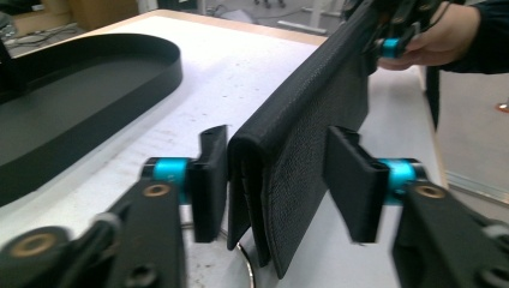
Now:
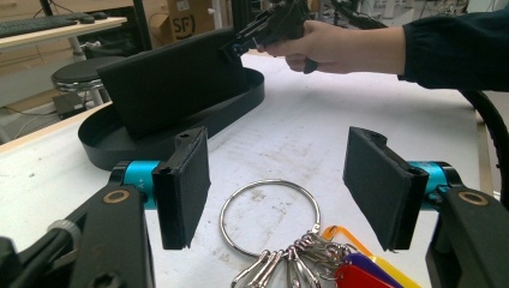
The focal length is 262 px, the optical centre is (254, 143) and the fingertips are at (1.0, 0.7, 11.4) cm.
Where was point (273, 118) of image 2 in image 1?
[191, 111]
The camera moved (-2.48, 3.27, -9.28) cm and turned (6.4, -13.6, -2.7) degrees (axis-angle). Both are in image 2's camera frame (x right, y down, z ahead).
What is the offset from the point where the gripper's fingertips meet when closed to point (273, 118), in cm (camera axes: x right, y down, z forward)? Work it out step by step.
Same point in image 1: (191, 111)
Lens distortion: small
Corrected for the turn = (191, 111) rotated by (-6.4, 13.6, 2.7) degrees = (255, 140)
Disparity in y = 140 - 118 = 22 px
Pixels from centre = 140 - 143 = -3 px
Depth = (focal length * move down - pixels from centre * move ahead) / disparity = (262 * 3.27 - (-3) * (-9.28)) / 22 = (856.74 - 27.84) / 22 = 828.9 / 22 = 37.7 cm
Right of the camera = (x - centre x) * depth / focal length = (273 - 254) * 37.7 / 262 = 2.7 cm
Down from the camera = (y - centre y) * depth / focal length = (118 - 143) * 37.7 / 262 = -3.6 cm
Offset = (right, down, depth) - fingertips = (2.7, -3.6, 37.7) - (1.0, 0.7, 11.4) = (1.7, -4.3, 26.3) cm
Would the fingertips close on that exact spot? no
